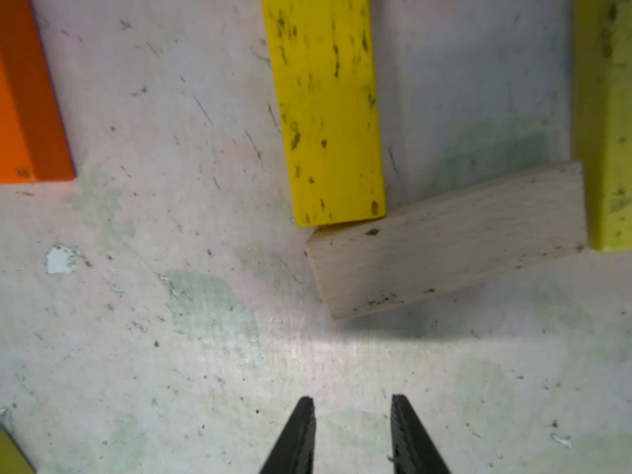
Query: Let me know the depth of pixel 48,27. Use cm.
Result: 10.6 centimetres.
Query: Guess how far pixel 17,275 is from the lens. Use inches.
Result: 5.1 inches.
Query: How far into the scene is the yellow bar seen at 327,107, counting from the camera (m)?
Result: 0.084 metres.
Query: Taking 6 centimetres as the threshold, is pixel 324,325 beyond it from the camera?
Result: Yes.
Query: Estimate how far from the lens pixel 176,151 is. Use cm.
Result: 10.8 centimetres.
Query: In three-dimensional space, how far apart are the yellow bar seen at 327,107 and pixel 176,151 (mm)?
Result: 60 millimetres.
